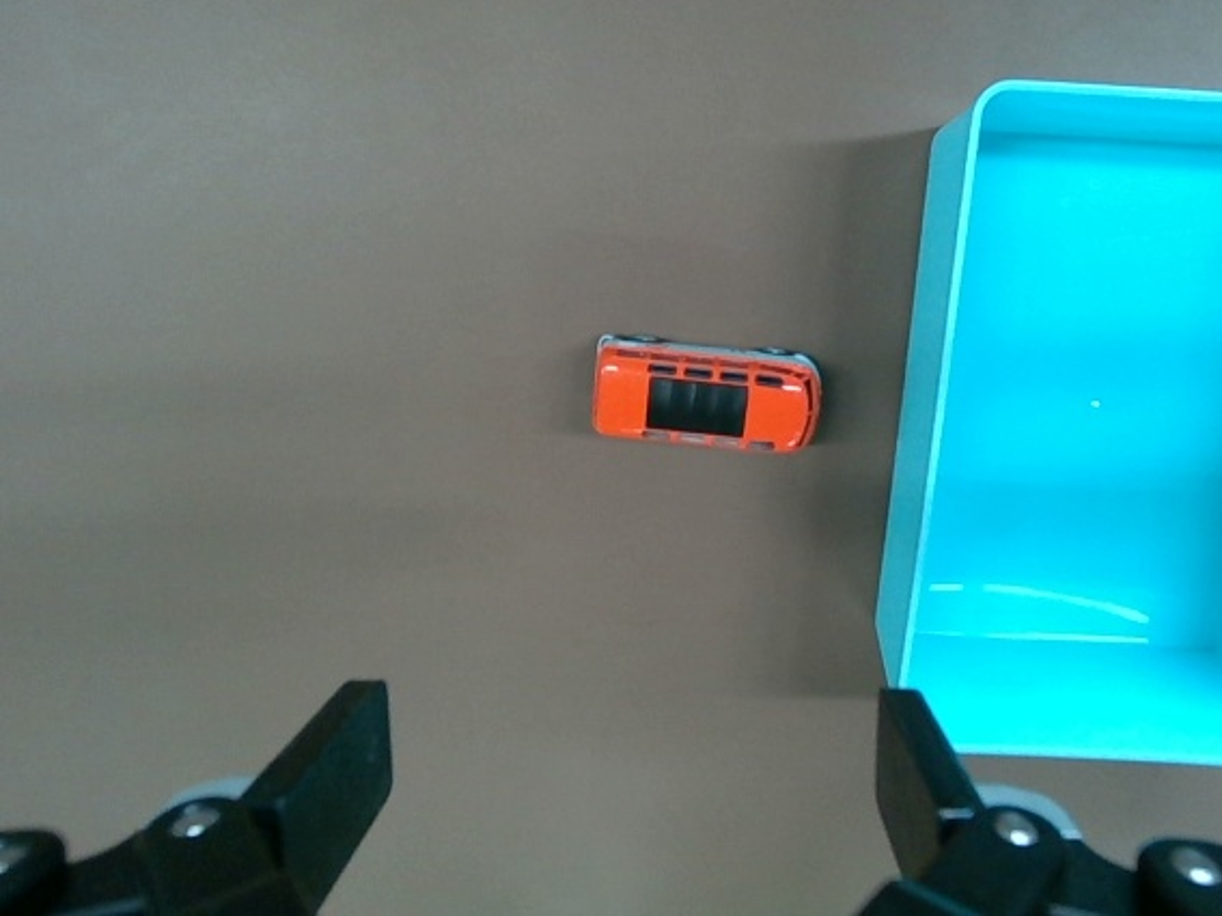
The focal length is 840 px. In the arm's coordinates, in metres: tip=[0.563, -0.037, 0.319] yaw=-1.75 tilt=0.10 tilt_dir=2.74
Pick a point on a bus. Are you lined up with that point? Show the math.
Bus: pixel (710, 397)
Where the gripper would land: (679, 406)
Offset right in the image ≈ 0.016 m
Offset up in the image ≈ 0.004 m
Image right, in the arm's axes = (cos(yaw), sin(yaw)) = (cos(-1.75), sin(-1.75)) = (-0.178, -0.984)
Image up, in the arm's axes = (-sin(yaw), cos(yaw)) = (0.984, -0.178)
Move = offset right × image right + offset up × image up = 0.016 × (-0.178, -0.984) + 0.004 × (0.984, -0.178) = (0.001, -0.016) m
Target = tip + move = (0.563, -0.037) + (0.001, -0.016) = (0.564, -0.053) m
Distance to move = √(0.001² + (-0.016)²) = 0.016 m
Lined up (within 0.02 m)? 0.016 < 0.02, so yes
